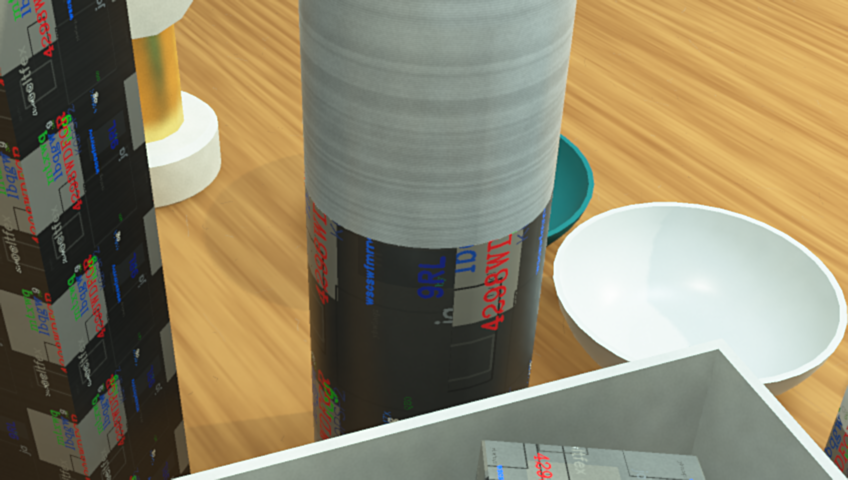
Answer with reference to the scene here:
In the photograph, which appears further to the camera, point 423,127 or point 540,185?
point 540,185

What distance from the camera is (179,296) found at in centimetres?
57.3

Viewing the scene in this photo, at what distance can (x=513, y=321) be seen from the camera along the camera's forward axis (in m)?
0.39

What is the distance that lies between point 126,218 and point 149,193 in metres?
0.01

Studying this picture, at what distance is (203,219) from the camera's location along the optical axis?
2.061 feet

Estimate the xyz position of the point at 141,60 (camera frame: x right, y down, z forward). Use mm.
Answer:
(-153, -97, 596)

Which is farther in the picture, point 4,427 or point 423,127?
point 4,427

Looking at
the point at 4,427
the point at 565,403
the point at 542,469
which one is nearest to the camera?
the point at 542,469

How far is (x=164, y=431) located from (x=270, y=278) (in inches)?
6.28

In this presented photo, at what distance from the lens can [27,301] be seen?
0.35 meters

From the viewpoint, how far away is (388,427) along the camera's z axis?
34.0 cm

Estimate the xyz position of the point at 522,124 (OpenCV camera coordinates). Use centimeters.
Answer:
(3.0, -3.6, 33.9)

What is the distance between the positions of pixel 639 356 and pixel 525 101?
9.51 inches

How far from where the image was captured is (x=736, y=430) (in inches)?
14.71

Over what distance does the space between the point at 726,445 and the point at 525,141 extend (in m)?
0.13

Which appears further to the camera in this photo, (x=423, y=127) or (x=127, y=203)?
(x=127, y=203)

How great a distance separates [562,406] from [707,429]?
0.06m

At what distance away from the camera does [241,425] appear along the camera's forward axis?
1.645 feet

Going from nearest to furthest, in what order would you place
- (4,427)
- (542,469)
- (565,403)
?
1. (542,469)
2. (565,403)
3. (4,427)

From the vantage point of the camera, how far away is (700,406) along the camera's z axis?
390mm

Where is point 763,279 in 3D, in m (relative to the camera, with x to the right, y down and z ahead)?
(0.174, 0.020, 0.565)

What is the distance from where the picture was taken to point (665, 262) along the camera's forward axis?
582 mm

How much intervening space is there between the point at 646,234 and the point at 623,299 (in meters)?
0.04
